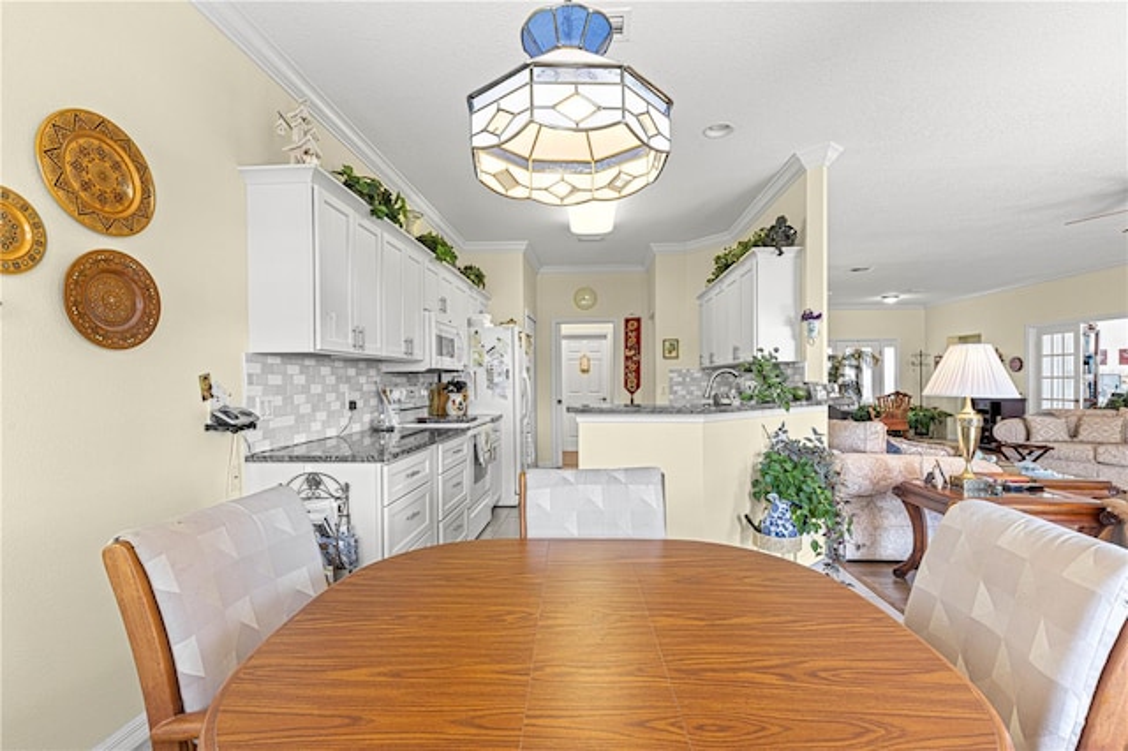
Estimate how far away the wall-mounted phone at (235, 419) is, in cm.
214.3
